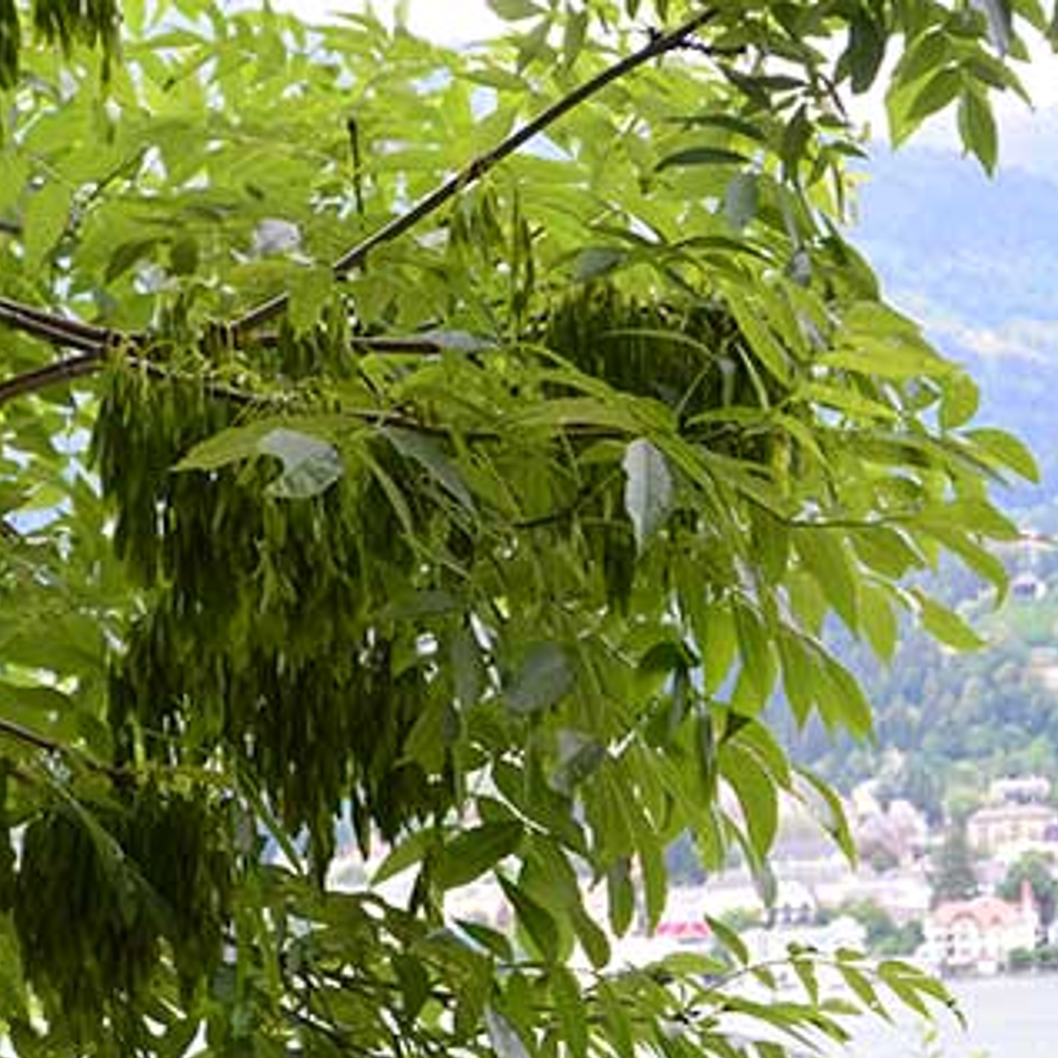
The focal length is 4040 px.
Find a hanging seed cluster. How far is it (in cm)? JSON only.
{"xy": [261, 622], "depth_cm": 210.3}
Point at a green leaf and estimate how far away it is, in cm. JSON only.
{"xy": [282, 445], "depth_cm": 198.0}
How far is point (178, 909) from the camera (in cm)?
219.4
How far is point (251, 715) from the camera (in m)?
2.169
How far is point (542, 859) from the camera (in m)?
2.380
